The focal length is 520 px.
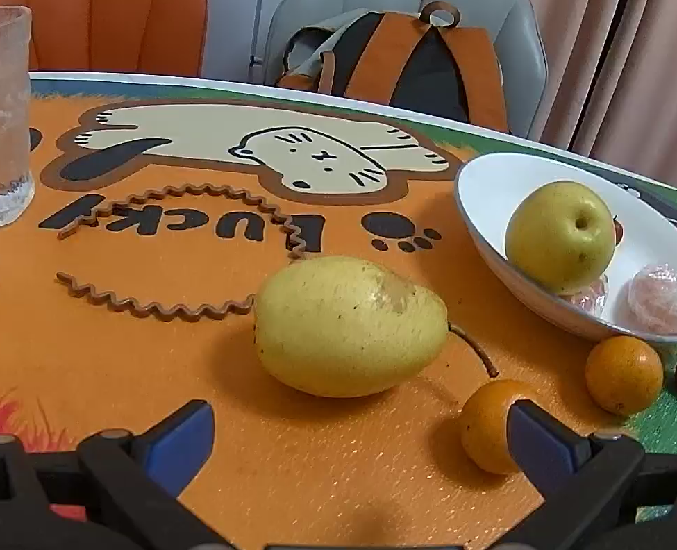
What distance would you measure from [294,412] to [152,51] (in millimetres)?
919

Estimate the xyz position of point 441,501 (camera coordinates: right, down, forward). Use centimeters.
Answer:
(4.1, 9.3, 19.5)

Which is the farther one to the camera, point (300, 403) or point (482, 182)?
point (482, 182)

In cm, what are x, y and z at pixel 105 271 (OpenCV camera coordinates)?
(-12.9, -0.2, 26.5)

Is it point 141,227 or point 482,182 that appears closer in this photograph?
point 141,227

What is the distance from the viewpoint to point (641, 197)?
1.628 ft

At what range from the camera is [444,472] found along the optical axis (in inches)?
8.09

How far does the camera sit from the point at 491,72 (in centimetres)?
74.3

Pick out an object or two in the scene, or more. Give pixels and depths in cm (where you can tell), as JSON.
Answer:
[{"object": "mat", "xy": [20, 363], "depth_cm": 20.7}, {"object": "backpack", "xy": [403, 56], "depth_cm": 74.1}, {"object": "wavy brown band", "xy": [174, 252]}, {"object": "orange chair", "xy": [97, 2], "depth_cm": 84.5}]

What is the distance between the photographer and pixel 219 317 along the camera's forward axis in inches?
9.95

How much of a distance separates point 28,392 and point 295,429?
122mm

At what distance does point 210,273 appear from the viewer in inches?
10.95

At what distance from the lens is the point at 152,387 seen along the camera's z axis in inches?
8.43

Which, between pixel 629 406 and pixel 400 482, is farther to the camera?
pixel 629 406

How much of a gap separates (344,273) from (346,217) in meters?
0.150

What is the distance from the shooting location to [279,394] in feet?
0.737

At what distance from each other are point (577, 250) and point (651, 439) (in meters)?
0.116

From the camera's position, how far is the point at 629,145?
1.601 meters
